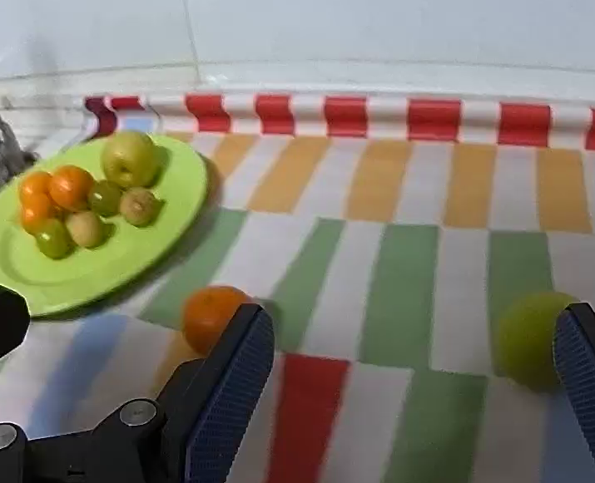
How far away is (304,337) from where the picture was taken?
28.0cm

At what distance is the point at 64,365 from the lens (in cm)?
28.5

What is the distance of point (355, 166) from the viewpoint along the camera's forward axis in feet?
1.31

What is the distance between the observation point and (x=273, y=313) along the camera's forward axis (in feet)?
0.97

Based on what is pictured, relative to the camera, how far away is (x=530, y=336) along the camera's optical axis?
0.21 m

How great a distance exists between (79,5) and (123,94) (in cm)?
11.0

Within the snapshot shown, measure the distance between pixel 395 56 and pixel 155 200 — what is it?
8.84 inches

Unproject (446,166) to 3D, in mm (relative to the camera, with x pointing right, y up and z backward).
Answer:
(114, 57, -380)

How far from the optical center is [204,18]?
0.43m

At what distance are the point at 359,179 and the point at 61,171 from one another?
24.1 cm

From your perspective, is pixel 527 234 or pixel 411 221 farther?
pixel 411 221

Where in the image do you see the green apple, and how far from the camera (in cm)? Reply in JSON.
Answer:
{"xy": [528, 335], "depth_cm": 20.9}

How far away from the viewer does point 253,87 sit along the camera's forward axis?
1.465 ft

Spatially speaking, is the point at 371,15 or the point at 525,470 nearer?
the point at 525,470

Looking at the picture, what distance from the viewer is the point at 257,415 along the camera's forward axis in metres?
0.25

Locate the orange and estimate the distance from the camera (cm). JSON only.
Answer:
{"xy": [210, 314], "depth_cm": 25.8}

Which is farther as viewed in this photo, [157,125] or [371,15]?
[157,125]

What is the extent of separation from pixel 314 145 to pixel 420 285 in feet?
0.61

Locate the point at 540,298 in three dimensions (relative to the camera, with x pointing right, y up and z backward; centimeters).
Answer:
(11.0, -2.9, -21.8)
